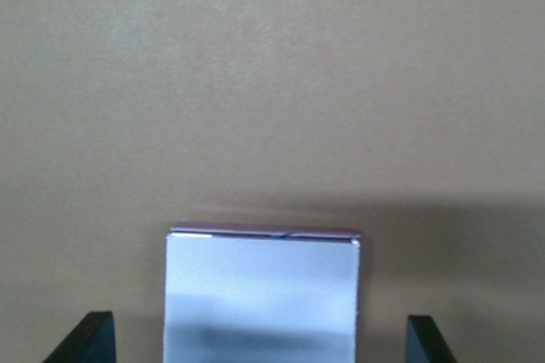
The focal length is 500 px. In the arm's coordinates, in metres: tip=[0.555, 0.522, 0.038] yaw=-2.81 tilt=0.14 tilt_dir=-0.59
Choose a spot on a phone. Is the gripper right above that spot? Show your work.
Phone: at (260, 337)
Where the gripper would land: (273, 306)
Gap right in the picture ≈ -0.005 m
Gap up in the picture ≈ -0.012 m
Picture right, in the arm's axes = (cos(yaw), sin(yaw)) = (cos(-2.81), sin(-2.81)) = (-0.946, -0.326)
Picture up, in the arm's axes = (-sin(yaw), cos(yaw)) = (0.326, -0.946)
Move = gap right × picture right + gap up × picture up = -0.005 × (-0.946, -0.326) + (-0.012) × (0.326, -0.946) = (0.001, 0.013) m
New position = tip + move = (0.555, 0.522) + (0.001, 0.013) = (0.556, 0.535) m
Distance to move = √(0.001² + 0.013²) = 0.013 m
Lined up (within 0.02 m)? 0.013 < 0.02, so yes
